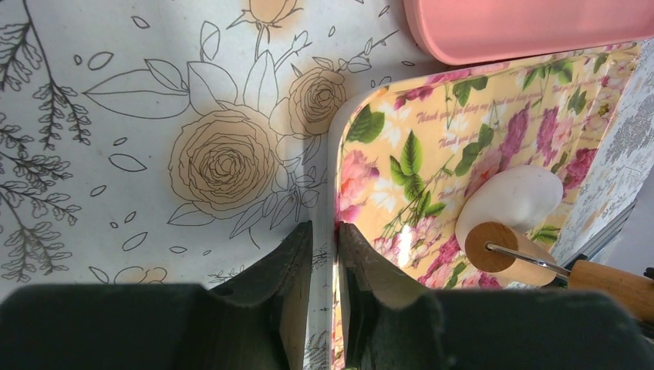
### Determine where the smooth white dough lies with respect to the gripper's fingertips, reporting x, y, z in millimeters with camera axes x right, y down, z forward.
(124, -13, 62)

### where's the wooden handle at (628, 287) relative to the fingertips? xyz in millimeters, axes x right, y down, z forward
(164, 35, 28)

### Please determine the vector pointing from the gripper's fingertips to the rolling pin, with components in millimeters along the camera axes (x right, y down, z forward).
(109, 22, 53)

